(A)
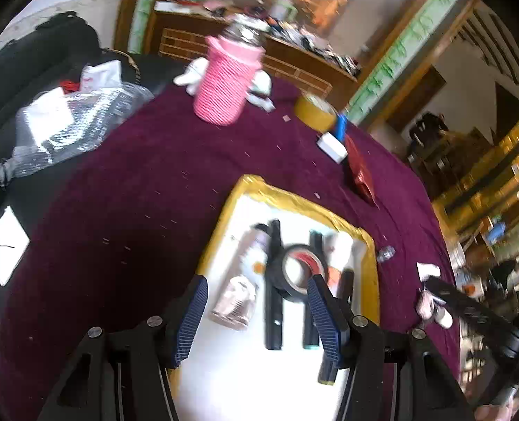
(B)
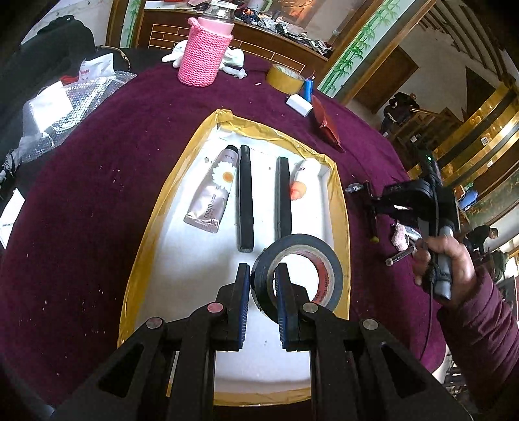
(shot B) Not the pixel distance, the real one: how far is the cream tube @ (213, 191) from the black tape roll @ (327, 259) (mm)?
135 millimeters
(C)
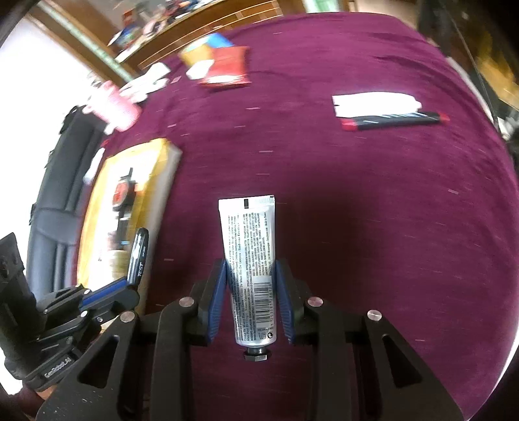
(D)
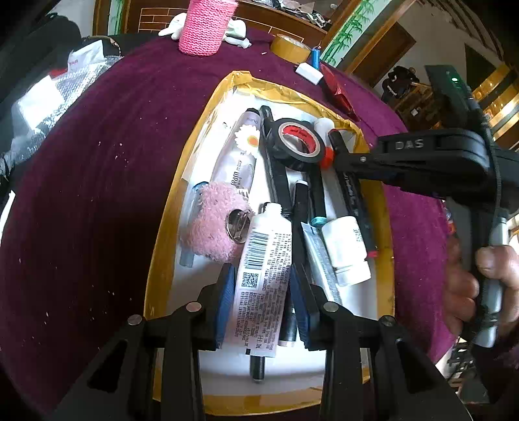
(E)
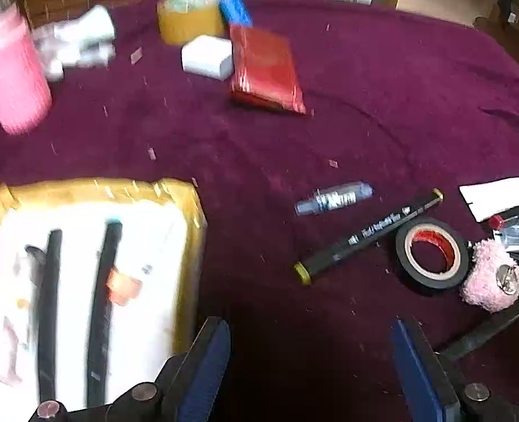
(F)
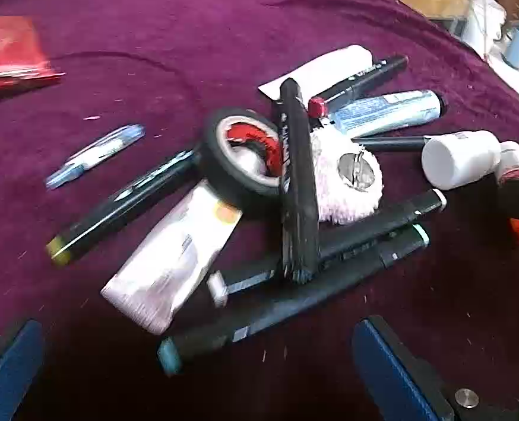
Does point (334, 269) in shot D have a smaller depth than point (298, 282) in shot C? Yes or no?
no
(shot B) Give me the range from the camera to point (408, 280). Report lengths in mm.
304 millimeters
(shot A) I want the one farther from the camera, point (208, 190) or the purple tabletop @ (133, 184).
point (208, 190)
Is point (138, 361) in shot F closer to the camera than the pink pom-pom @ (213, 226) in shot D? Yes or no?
no
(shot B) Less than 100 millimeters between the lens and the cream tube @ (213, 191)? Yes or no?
no
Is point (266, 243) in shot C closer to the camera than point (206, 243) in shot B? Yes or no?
yes
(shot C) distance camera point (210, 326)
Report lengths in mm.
70 millimeters
